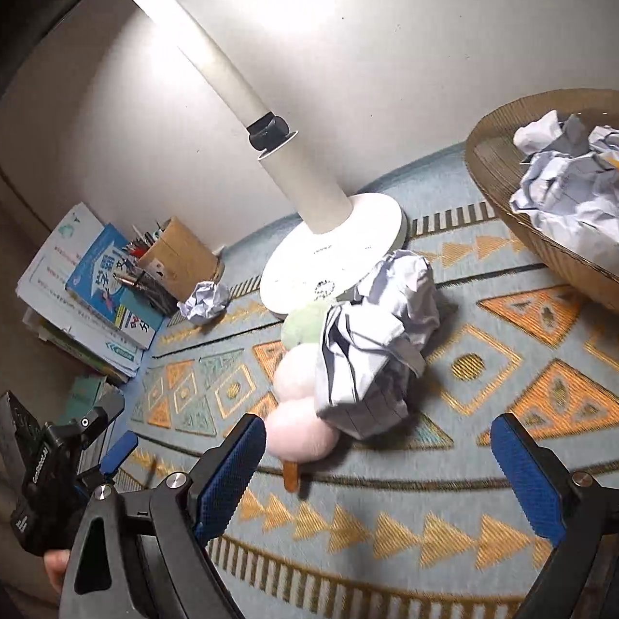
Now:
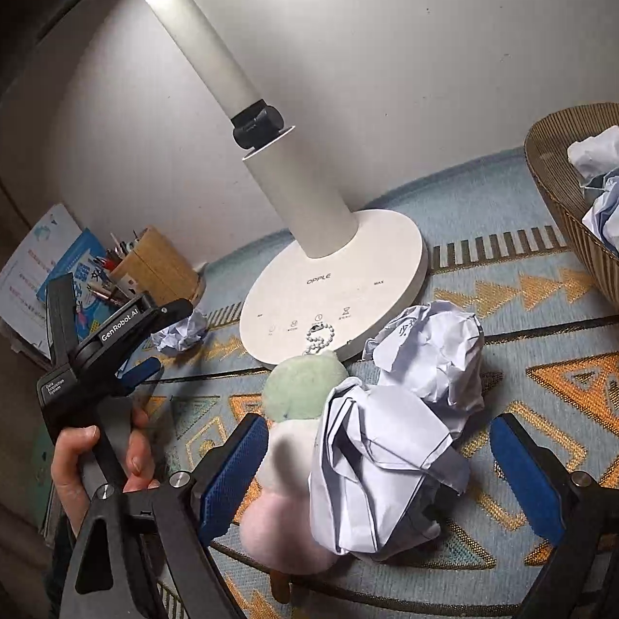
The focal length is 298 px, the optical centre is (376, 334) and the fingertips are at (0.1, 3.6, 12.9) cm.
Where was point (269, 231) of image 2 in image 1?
[280, 216]
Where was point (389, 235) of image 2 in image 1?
[376, 212]
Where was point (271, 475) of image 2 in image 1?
[285, 388]
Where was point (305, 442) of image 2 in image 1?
[312, 356]
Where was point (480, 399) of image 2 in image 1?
[435, 317]
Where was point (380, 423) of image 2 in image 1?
[359, 322]
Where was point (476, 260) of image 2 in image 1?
[444, 228]
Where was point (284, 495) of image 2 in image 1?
[295, 398]
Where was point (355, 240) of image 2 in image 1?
[350, 218]
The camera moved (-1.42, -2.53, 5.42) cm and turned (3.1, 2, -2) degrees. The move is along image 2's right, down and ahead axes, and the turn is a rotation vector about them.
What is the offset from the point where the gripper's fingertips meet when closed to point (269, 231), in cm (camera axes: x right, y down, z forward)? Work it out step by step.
Same point in image 1: (280, 216)
Lens distortion: too large to triangulate
Estimated depth ≈ 30.7 cm
Right of the camera ≈ -12.1 cm
Down from the camera ≈ -11.7 cm
From the fingertips = (right, down, depth) − fingertips = (-12.1, -11.7, 30.7) − (0.1, 3.6, 12.9) = (-12.2, -15.3, 17.8) cm
Would closing now pinch that exact spot? no
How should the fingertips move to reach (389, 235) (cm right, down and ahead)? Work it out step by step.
Same point in image 1: (376, 212)
Lens distortion: small
With the camera's turn undone = (376, 212) rotated by (-3.1, -2, 2) degrees = (370, 230)
Disparity in x = 370 − 389 = -19 px
Pixels from centre = 370 − 376 = -6 px
Depth = (focal length × move right − pixels from centre × move ahead) / disparity = (298 × (-1.42) − (-6) × 5.42) / (-19) = (-423.16 − (-32.52)) / (-19) = -390.64 / (-19) = 20.6 cm
Right of the camera ≈ 0.9 cm
Down from the camera ≈ -7.1 cm
From the fingertips = (right, down, depth) − fingertips = (0.9, -7.1, 20.6) − (0.1, 3.6, 12.9) = (0.8, -10.7, 7.7) cm
Would closing now pinch that exact spot? no
